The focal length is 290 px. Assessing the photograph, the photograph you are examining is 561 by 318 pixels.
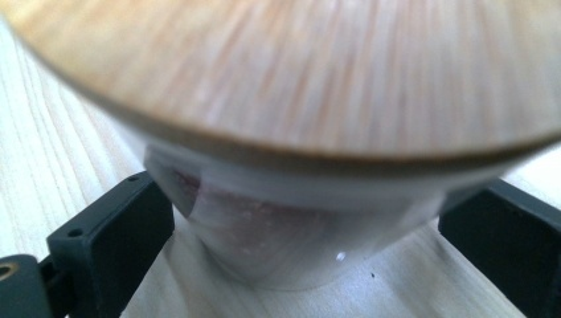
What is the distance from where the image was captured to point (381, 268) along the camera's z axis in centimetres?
10.1

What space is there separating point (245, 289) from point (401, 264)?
0.197ft

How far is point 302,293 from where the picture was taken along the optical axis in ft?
0.292

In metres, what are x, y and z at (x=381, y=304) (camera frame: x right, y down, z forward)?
(0.038, 0.053, 0.106)

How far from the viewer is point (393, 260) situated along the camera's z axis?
101 millimetres

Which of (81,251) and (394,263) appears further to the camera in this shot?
(394,263)

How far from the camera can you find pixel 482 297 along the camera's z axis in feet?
0.346

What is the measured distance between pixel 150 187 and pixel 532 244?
9.5 cm

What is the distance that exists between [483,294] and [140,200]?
12.2cm

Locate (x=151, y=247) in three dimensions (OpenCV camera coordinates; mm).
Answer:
(-36, 24, 80)

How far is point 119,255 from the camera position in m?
0.067

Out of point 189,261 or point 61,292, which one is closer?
point 61,292

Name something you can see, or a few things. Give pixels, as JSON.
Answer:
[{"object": "jar", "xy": [298, 232]}]

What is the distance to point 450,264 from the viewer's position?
4.18 inches

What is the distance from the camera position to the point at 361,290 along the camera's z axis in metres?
0.105

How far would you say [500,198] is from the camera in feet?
0.236

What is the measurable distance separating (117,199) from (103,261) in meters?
0.016

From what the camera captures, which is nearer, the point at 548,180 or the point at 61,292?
the point at 61,292
